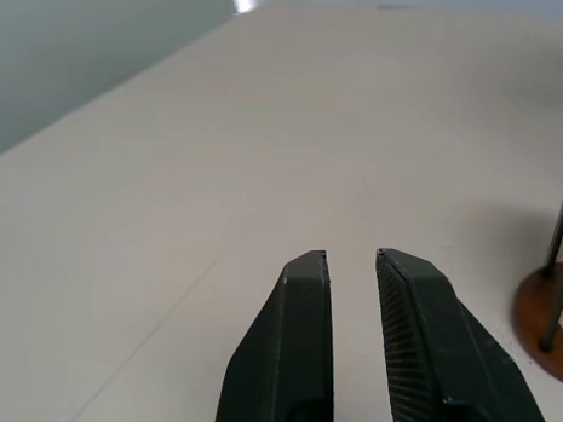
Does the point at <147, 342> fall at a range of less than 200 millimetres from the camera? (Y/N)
N
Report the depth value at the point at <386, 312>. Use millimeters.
86
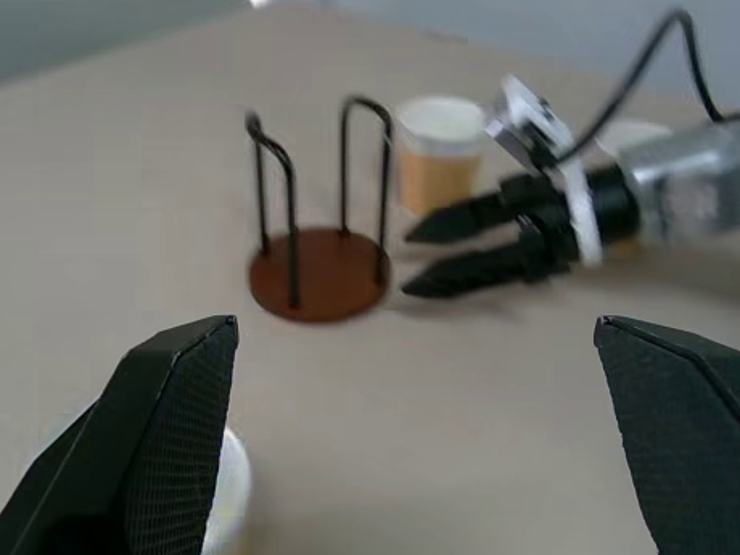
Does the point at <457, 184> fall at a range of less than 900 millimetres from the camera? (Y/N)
Y
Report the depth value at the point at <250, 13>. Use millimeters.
913
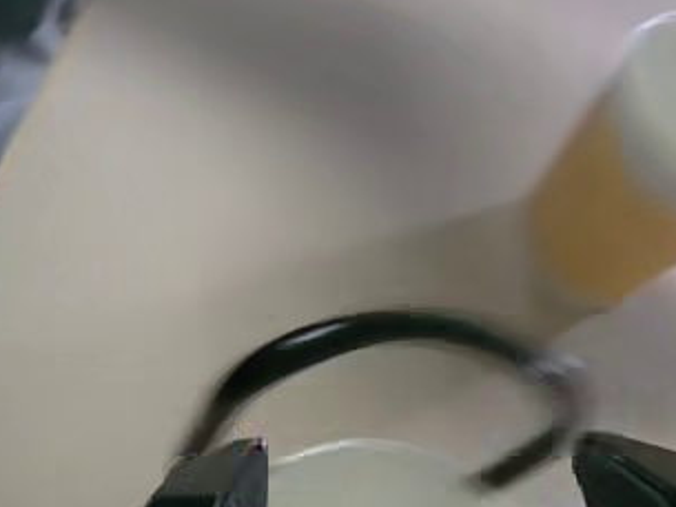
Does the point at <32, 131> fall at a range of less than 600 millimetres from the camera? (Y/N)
Y
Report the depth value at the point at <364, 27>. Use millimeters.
373
